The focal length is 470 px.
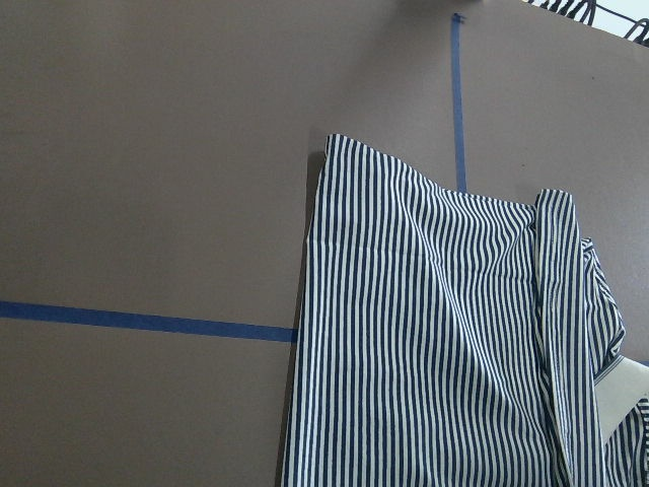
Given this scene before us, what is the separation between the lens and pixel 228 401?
1.032ft

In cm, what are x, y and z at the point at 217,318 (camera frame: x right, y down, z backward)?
(-7.5, 5.0, -32.8)

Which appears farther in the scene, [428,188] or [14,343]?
[428,188]

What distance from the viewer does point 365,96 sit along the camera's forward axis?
0.425 metres

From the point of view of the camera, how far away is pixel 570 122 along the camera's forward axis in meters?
0.507

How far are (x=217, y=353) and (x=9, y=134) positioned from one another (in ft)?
0.669

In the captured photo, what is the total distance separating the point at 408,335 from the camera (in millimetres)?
368

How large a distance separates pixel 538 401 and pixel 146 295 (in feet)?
1.052

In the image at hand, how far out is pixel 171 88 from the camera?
0.365 metres

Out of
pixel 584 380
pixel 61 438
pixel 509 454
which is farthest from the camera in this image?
pixel 584 380

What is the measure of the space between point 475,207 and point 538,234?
6.8 cm

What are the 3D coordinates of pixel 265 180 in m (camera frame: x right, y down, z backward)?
(-0.047, -0.052, -0.370)

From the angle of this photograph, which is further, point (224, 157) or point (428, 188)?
point (428, 188)

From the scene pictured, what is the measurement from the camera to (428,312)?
0.376 meters

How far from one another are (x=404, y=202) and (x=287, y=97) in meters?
0.132

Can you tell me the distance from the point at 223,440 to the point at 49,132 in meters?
0.241

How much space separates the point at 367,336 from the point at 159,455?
0.533 feet

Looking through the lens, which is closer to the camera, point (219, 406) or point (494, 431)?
point (219, 406)

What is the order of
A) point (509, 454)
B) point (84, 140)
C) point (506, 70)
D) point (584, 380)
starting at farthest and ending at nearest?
1. point (506, 70)
2. point (584, 380)
3. point (509, 454)
4. point (84, 140)

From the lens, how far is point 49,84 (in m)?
0.335

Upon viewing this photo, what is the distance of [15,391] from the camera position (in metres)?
0.277

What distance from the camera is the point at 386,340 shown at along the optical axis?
0.363 metres

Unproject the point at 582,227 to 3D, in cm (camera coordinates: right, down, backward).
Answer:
(25.6, -1.8, -46.8)
